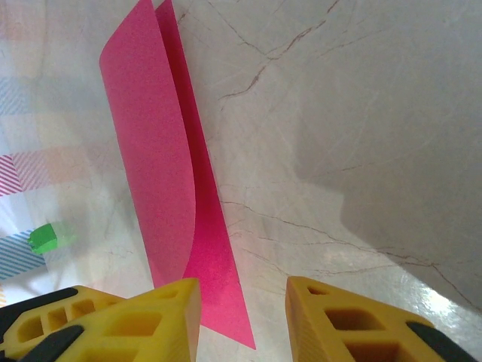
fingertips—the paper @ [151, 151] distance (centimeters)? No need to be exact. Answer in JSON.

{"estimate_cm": 12}

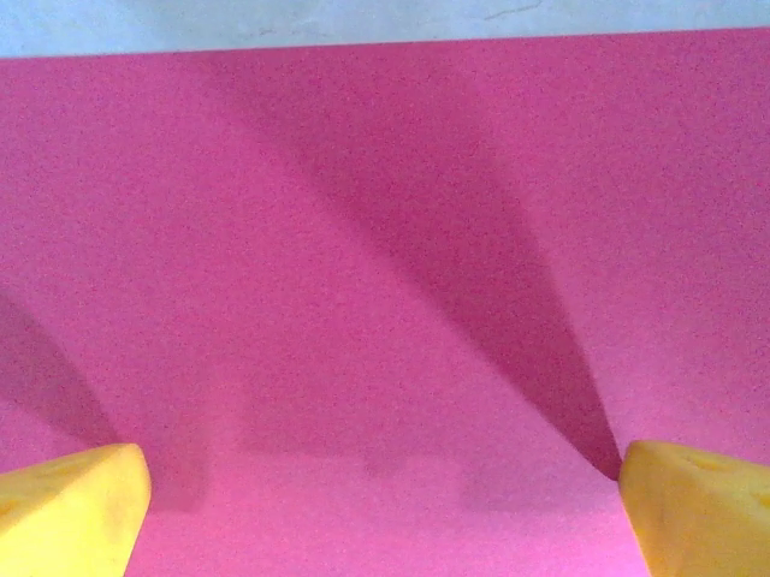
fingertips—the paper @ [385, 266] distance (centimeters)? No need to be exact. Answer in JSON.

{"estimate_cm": 4}

